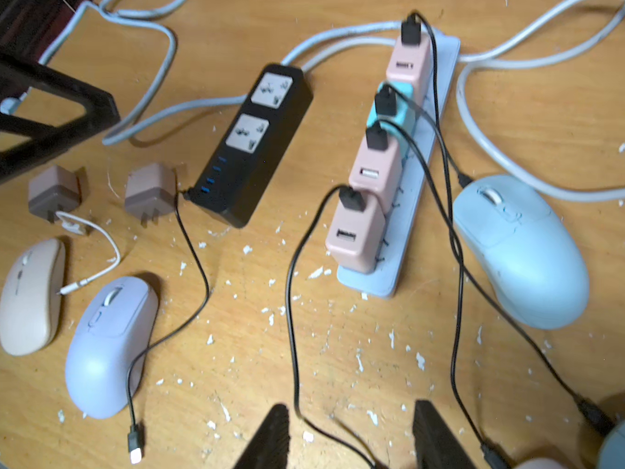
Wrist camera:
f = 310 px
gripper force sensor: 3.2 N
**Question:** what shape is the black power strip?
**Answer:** a long rectangular block

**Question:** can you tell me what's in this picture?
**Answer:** a worn wooden table with several computer mice, two power strips, some small chargers and a bunch of cables, with dark gripper fingers at the bottom edge.

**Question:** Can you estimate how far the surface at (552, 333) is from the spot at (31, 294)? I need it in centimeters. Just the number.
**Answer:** 45.4

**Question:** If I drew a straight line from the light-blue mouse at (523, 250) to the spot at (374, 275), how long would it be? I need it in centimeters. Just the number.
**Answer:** 9.9

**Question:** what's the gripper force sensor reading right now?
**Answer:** the gripper force sensor reads 3.2 N.

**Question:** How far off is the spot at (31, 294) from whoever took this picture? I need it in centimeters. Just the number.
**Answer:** 32.7

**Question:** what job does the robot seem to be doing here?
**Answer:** probably handling chargers and cables

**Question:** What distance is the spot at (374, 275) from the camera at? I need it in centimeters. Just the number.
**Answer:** 22.1

